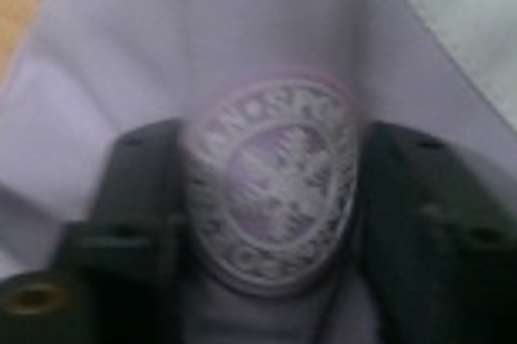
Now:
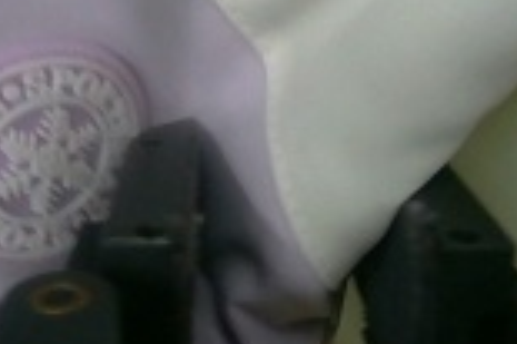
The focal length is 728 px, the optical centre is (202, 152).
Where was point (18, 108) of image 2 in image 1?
moved
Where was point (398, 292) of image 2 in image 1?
on the gripper
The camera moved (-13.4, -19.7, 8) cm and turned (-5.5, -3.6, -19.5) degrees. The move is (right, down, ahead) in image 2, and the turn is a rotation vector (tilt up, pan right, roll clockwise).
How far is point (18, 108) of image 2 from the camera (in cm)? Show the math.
Same point in image 1: it moved, so can't triangulate
Estimated depth ≈ 8.3 cm
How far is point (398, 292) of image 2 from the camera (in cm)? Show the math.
Same point in image 1: it moves with the camera, so can't triangulate
Estimated depth ≈ 8.3 cm
